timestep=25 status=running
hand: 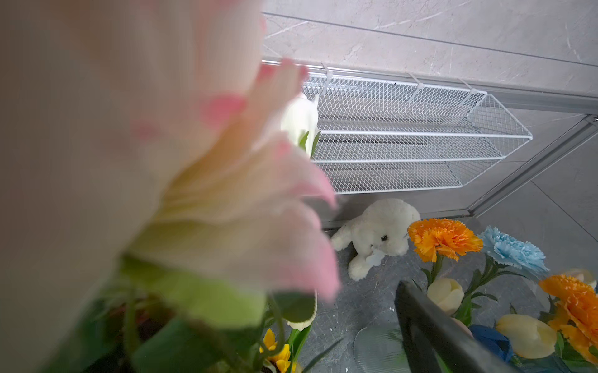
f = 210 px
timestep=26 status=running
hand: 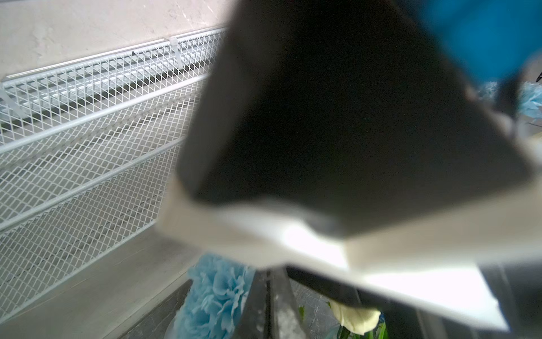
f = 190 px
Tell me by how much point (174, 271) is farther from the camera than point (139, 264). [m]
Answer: 0.068
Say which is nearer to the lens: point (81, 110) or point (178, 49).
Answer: point (81, 110)
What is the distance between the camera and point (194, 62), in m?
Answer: 0.274
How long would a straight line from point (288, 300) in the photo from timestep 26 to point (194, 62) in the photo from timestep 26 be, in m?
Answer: 0.298
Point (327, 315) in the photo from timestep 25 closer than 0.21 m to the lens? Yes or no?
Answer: No.
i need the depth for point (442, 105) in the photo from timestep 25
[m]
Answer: 0.369
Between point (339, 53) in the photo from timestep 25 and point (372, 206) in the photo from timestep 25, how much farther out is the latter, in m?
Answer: 0.156
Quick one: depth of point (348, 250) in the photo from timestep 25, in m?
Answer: 0.597
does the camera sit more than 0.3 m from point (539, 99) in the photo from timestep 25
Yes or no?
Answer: Yes.
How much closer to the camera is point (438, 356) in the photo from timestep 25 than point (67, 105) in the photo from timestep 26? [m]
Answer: 0.137
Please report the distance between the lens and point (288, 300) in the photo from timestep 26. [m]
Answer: 0.066
